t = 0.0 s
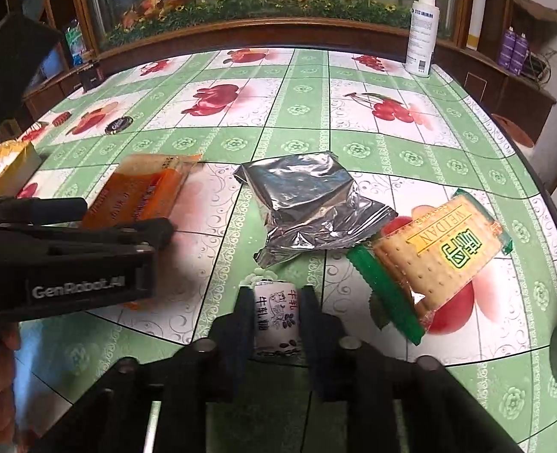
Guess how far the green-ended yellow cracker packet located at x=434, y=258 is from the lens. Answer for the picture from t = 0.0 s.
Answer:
11.6 cm.
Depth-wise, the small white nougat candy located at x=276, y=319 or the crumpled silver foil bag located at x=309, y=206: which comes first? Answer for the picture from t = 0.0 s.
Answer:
The small white nougat candy.
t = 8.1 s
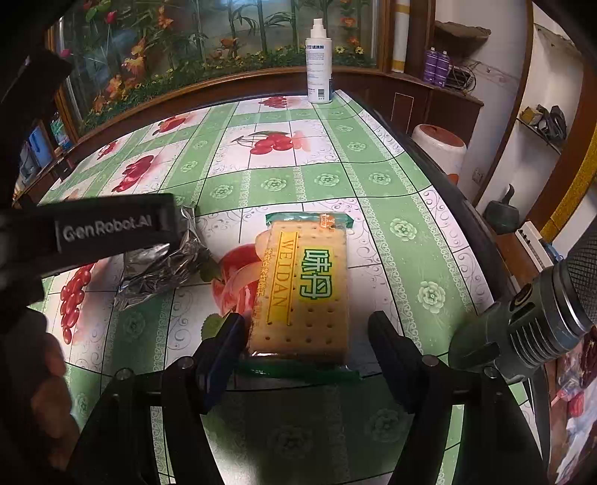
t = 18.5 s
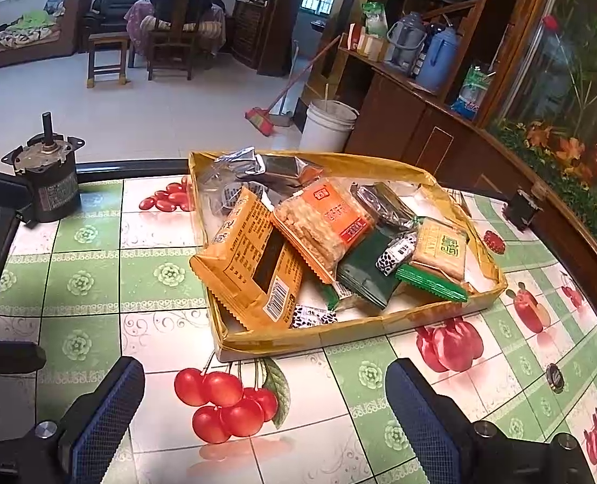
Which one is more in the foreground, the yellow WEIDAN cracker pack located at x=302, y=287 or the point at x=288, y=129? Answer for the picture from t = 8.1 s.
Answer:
The yellow WEIDAN cracker pack located at x=302, y=287.
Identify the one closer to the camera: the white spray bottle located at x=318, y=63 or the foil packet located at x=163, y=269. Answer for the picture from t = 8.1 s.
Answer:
The foil packet.
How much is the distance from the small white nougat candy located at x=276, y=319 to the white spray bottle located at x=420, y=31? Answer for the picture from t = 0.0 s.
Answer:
44.2 cm.
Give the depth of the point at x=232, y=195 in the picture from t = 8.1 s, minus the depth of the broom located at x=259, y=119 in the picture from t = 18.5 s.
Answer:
-202.2 cm.
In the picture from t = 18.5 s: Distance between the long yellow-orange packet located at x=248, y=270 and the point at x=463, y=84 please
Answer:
153.1 cm.
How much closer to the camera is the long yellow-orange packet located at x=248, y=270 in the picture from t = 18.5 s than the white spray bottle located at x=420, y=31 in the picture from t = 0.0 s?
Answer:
8.4 cm.
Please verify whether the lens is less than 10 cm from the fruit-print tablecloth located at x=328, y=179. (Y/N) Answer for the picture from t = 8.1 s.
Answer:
N.
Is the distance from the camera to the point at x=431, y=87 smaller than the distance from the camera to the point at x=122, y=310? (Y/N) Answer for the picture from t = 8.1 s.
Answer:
N.
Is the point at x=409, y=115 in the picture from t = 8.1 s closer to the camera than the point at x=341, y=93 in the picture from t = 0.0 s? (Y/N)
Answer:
N.
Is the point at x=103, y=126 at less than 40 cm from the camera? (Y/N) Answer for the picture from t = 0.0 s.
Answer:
Y.
